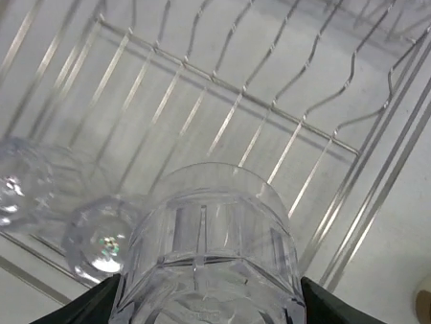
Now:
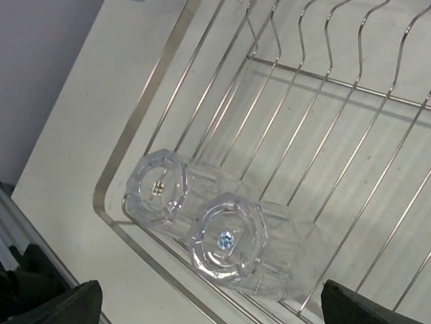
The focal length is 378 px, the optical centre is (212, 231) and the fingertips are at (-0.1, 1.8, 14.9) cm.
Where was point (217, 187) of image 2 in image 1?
[79, 176]
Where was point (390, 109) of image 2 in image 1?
[241, 104]
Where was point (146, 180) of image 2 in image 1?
out of view
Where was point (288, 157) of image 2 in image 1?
[149, 143]
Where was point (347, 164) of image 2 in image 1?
[206, 153]
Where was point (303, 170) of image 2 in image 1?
[164, 157]
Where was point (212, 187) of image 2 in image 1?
[73, 177]
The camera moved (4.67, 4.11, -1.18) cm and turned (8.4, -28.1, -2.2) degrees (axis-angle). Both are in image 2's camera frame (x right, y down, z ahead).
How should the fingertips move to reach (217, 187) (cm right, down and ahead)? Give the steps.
Match in image 1: (79, 176)
Lens distortion: small
Corrected for the turn = (79, 176) rotated by (-8.4, 28.1, 2.2) degrees = (272, 233)
Disparity in x = 272 - 217 = 55 px
Pixels from centre = 272 - 212 = 60 px
Depth = (focal length * move right - pixels from centre * move ahead) / disparity = (378 * 4.67 - 60 * (-1.18)) / 55 = (1765.26 - (-70.8)) / 55 = 1836.06 / 55 = 33.4 cm
Right of the camera = (x - centre x) * depth / focal length = (217 - 212) * 33.4 / 378 = 0.4 cm
Down from the camera = (y - centre y) * depth / focal length = (187 - 231) * 33.4 / 378 = -3.9 cm
From the fingertips = (right, down, depth) - fingertips = (0.4, -3.9, 33.4) - (-0.1, 1.8, 14.9) = (0.5, -5.7, 18.5) cm
Between the fingers? no
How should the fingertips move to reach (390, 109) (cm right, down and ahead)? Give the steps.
Match in image 1: (241, 104)
Lens distortion: small
Corrected for the turn = (241, 104) rotated by (-8.4, 28.1, 2.2) degrees = (452, 153)
Disparity in x = 452 - 390 = 62 px
Pixels from centre = 452 - 212 = 240 px
Depth = (focal length * move right - pixels from centre * move ahead) / disparity = (378 * 4.67 - 240 * (-1.18)) / 62 = (1765.26 - (-283.2)) / 62 = 2048.46 / 62 = 33.0 cm
Right of the camera ~ 15.7 cm
Down from the camera ~ -10.8 cm
From the fingertips = (right, down, depth) - fingertips = (15.7, -10.8, 33.0) - (-0.1, 1.8, 14.9) = (15.8, -12.6, 18.1) cm
Between the fingers? no
